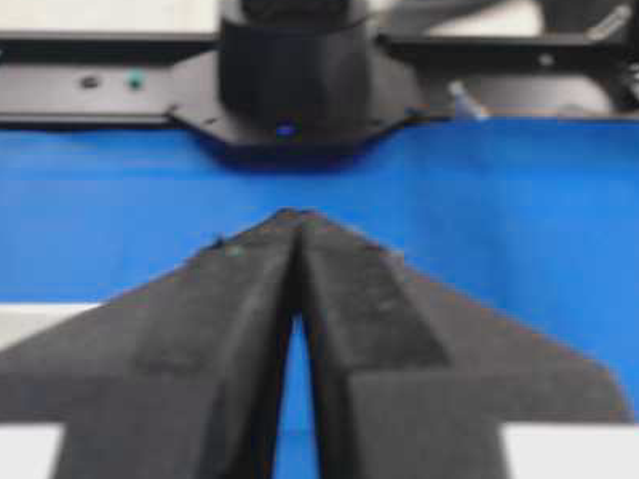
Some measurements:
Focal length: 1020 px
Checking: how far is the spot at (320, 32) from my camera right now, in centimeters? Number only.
71.7
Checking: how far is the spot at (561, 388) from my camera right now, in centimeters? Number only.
6.7
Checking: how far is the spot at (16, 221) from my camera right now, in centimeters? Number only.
68.0
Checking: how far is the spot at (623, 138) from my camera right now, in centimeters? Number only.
79.5
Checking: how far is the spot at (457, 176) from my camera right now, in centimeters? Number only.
74.1
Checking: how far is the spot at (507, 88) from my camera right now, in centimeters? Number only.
86.5
